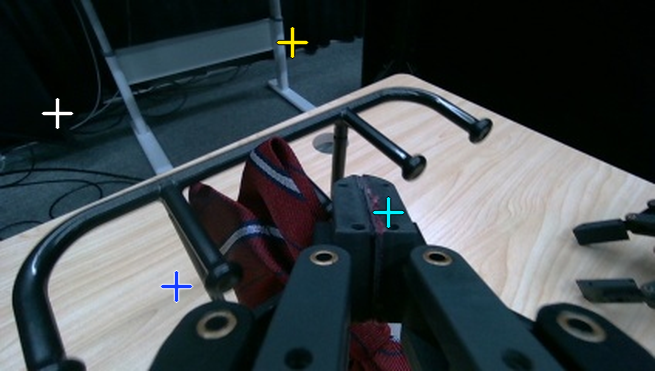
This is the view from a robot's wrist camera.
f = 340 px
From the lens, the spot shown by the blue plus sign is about 305 mm away.
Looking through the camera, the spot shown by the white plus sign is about 1238 mm away.
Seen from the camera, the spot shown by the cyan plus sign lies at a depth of 91 mm.
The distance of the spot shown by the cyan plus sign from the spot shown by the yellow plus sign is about 2212 mm.
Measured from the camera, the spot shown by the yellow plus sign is 2095 mm away.
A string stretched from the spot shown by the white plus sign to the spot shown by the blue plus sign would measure 1324 mm.
